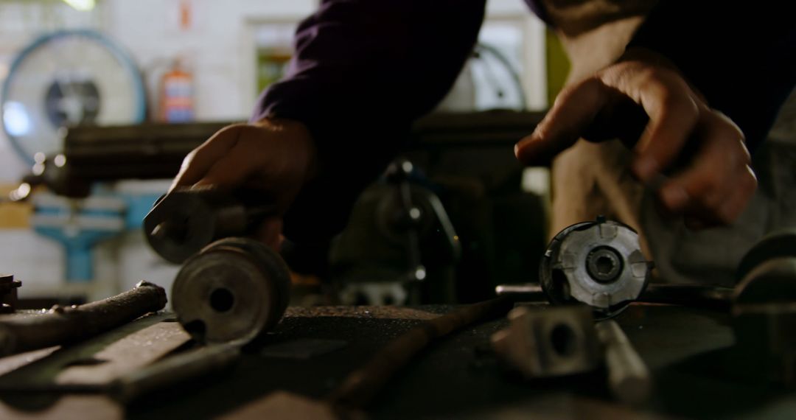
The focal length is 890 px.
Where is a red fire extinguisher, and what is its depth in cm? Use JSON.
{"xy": [177, 95], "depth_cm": 458.3}
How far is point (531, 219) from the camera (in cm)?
318.4
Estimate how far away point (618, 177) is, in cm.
196.0
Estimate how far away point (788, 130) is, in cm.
196.4
